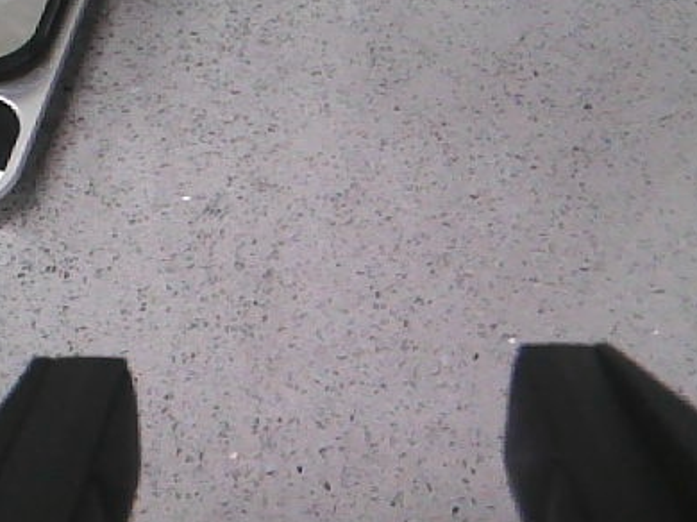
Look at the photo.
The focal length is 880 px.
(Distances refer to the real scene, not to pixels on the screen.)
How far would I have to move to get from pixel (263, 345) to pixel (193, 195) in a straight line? 70 mm
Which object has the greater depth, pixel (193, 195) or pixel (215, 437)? Pixel (193, 195)
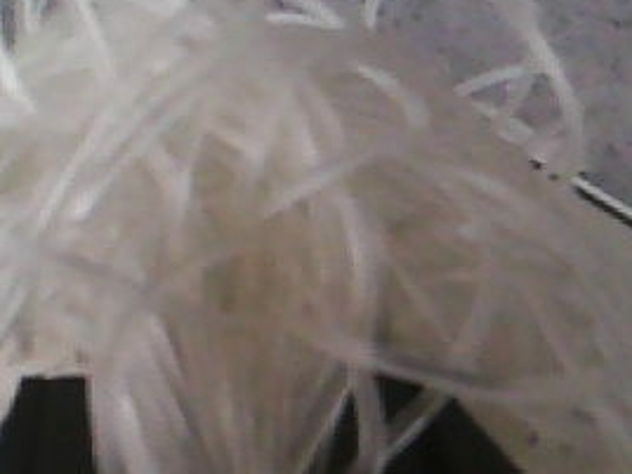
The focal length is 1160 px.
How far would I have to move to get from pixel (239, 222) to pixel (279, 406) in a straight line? 20 mm
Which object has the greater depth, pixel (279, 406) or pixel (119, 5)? Pixel (119, 5)
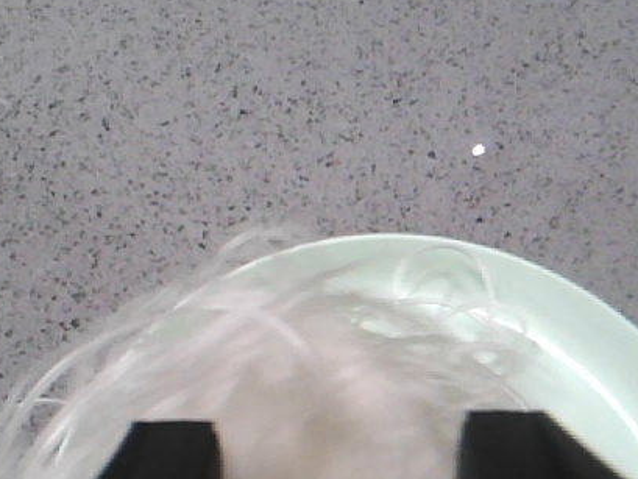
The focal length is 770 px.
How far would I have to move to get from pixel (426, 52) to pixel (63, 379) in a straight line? 179 mm
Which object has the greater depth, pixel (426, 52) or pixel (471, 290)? Pixel (426, 52)
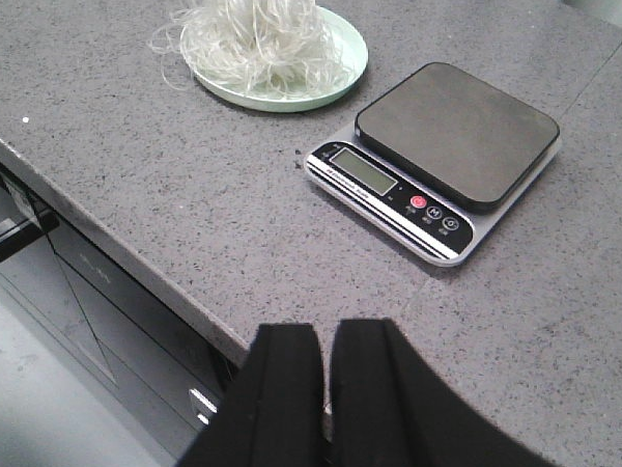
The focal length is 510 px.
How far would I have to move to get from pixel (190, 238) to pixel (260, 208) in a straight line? 59 mm
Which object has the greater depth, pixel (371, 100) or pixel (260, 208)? Pixel (371, 100)
